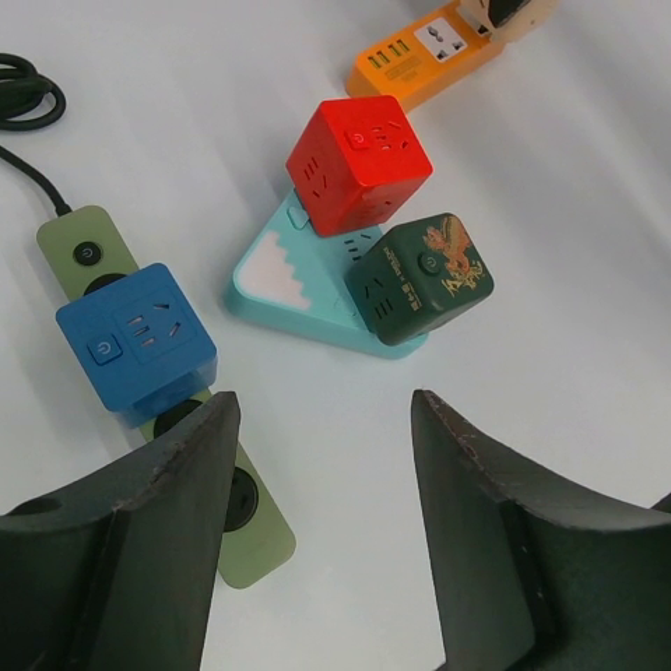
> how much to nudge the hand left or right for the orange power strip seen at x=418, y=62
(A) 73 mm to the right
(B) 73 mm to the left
A
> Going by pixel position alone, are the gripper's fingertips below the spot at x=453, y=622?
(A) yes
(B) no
B
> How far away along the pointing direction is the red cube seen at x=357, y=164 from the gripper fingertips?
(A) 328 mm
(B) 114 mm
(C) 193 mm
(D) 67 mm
C
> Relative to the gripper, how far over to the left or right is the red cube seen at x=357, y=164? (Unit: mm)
19 mm to the right
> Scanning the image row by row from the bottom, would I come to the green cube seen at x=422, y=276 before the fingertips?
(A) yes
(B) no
B
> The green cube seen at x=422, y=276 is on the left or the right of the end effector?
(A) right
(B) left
A
